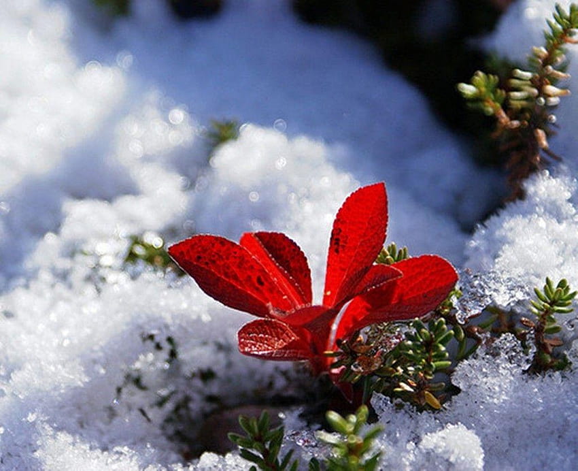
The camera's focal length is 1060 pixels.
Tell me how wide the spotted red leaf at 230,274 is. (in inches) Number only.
0.5
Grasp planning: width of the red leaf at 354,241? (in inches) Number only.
0.4
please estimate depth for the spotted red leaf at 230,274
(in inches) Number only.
9.3
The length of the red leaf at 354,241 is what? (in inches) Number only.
1.1
